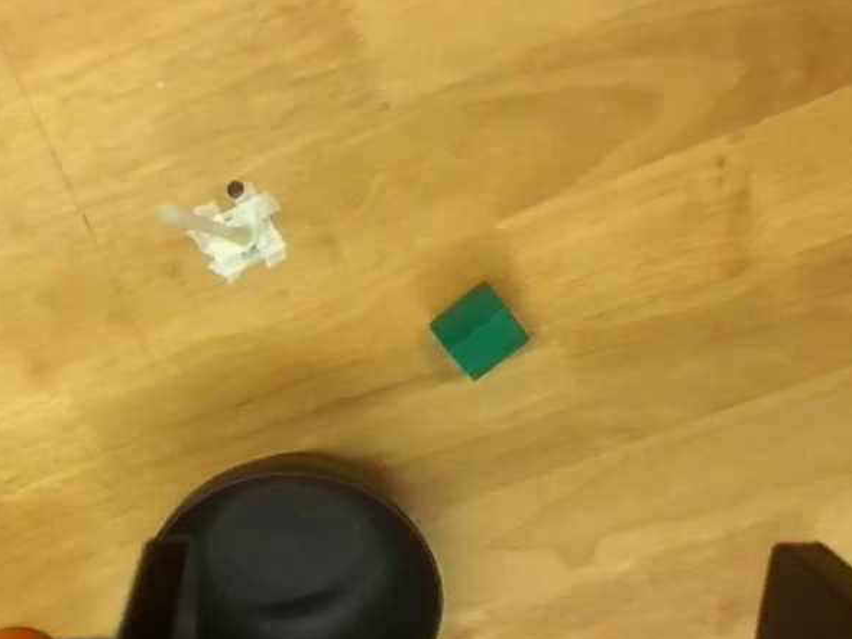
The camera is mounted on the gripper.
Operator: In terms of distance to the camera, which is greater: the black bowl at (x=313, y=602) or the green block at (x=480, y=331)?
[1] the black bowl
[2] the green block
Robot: 1
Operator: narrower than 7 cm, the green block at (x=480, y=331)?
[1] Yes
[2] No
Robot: 1
